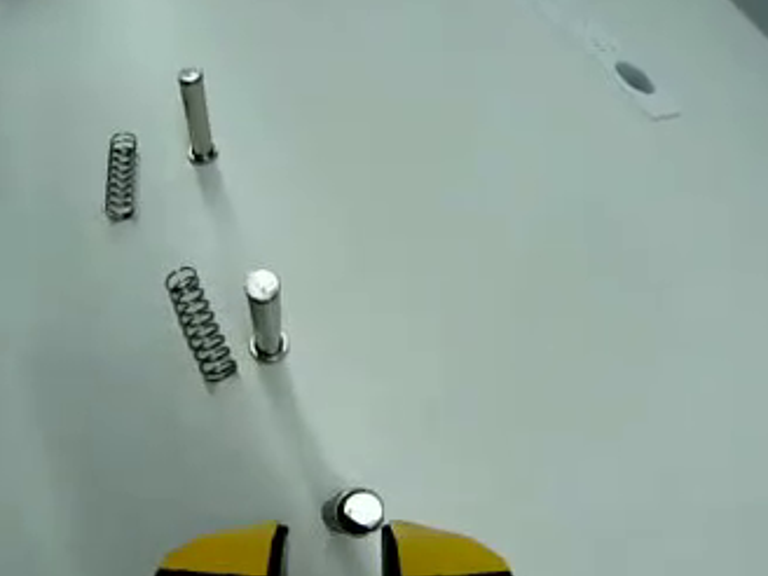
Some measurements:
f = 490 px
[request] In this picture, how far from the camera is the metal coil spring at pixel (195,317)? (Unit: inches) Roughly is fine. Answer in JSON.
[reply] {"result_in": 8}
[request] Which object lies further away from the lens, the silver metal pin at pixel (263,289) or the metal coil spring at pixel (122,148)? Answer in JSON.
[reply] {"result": "metal coil spring"}
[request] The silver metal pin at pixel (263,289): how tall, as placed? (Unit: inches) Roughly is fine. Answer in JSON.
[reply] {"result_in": 2}
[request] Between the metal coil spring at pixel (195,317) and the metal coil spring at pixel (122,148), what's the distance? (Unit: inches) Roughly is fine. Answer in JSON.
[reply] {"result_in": 4}
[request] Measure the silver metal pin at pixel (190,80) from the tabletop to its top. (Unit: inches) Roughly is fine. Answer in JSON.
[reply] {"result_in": 2}
